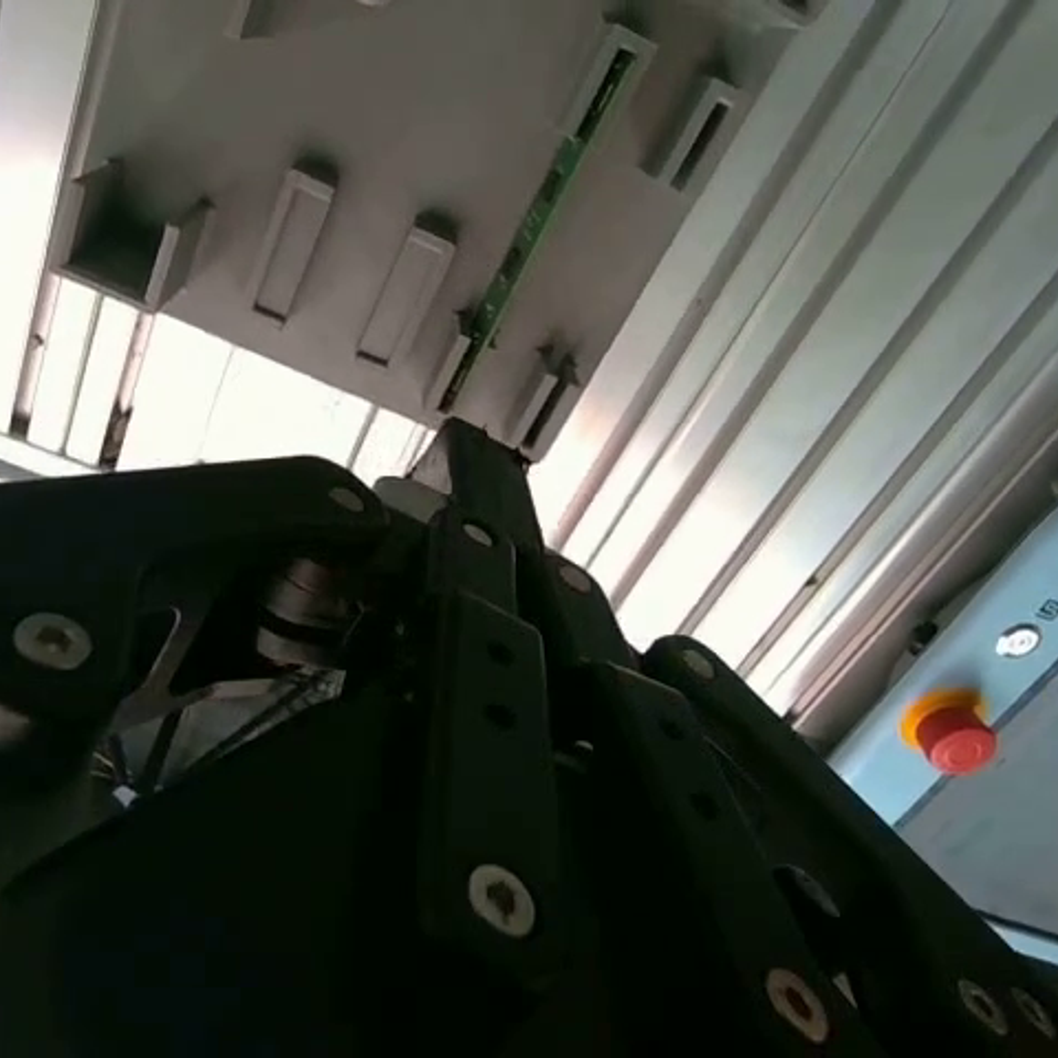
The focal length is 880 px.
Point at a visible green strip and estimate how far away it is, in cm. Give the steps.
Location: (483, 325)
Opposite edges: (438, 409), (625, 51)
Span in pixels = √((625 - 438)² + (409 - 51)²) = 404 px
Physical span ≈ 13.5 cm
Depth = focal length · physical span / span in pixels = 880 · 13.5 / 404 = 29.4 cm
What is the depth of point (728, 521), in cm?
38.9
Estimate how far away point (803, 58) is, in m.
0.29
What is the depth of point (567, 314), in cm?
33.7
